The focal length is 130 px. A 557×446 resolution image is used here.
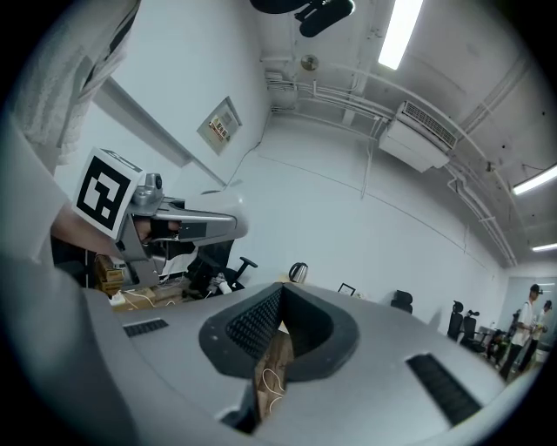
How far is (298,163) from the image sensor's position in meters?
1.801

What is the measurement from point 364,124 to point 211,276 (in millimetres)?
3024

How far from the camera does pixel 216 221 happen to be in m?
0.144

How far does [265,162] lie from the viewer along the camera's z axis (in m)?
1.879

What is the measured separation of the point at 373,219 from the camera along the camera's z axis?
1523 mm

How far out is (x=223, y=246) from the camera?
1.466m

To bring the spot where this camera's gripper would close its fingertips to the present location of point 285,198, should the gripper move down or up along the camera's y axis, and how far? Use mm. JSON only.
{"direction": "up", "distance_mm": 346}

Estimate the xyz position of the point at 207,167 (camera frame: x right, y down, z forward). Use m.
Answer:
(-0.844, -0.608, 1.355)

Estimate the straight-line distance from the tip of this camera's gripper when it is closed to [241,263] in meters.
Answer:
1.708

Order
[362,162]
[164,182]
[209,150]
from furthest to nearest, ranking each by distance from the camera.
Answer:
1. [362,162]
2. [209,150]
3. [164,182]

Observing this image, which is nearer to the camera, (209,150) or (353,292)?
(353,292)

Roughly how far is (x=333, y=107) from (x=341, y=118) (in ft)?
0.759

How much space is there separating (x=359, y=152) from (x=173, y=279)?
314.1 centimetres

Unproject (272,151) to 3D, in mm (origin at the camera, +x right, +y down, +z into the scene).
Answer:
(-116, -1069, 1901)

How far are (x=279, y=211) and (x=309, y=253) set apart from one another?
2.167ft

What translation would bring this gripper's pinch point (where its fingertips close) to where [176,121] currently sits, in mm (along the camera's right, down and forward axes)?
(-860, -875, 661)

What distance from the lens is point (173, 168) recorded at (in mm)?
1056

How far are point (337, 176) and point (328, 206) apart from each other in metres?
0.469

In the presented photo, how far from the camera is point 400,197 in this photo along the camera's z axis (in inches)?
59.28

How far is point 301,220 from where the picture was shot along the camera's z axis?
165.2 cm

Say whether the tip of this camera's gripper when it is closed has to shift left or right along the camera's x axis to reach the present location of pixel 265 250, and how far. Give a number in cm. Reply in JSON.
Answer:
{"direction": "left", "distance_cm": 18.9}

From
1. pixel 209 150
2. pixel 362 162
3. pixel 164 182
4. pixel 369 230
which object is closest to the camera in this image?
pixel 164 182

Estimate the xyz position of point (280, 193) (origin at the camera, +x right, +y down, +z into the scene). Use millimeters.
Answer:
(5, -356, 1756)

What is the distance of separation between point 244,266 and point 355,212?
152.3 cm

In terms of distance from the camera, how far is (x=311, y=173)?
1749 mm

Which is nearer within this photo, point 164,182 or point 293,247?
point 164,182

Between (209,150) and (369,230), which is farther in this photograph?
(369,230)
